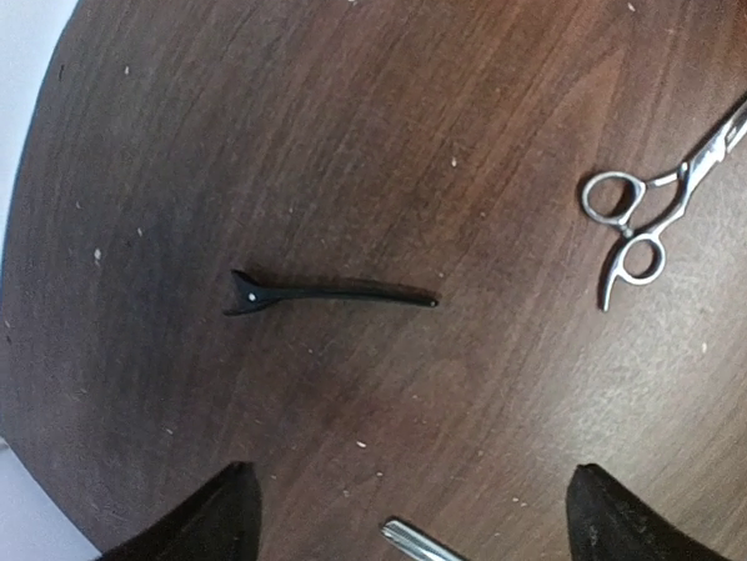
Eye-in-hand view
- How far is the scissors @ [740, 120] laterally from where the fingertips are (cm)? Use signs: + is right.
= 17.0
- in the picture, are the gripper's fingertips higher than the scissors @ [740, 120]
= no
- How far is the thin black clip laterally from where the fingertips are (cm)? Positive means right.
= -8.4
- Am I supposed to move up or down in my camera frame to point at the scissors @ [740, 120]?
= up
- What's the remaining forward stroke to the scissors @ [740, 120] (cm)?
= 12.0
